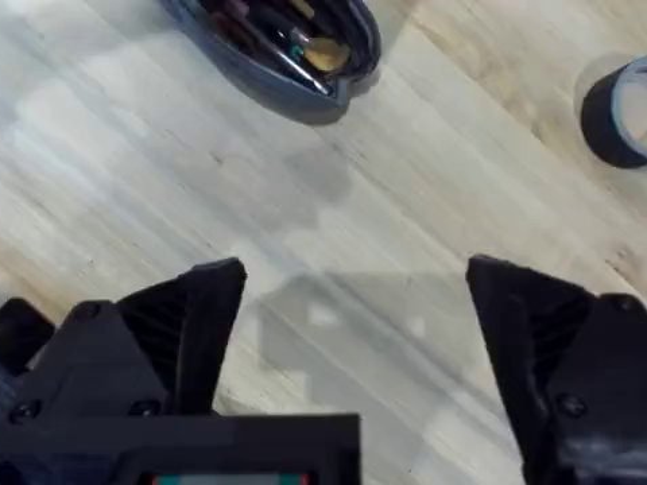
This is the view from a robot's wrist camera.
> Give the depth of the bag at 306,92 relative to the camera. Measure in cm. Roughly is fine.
40 centimeters
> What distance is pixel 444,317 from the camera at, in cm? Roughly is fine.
45 centimeters
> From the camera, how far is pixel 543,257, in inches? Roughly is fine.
18 inches
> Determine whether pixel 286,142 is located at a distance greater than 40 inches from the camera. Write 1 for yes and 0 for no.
0
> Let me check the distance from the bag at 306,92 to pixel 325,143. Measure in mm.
55 millimeters
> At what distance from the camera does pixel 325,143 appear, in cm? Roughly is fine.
44 centimeters
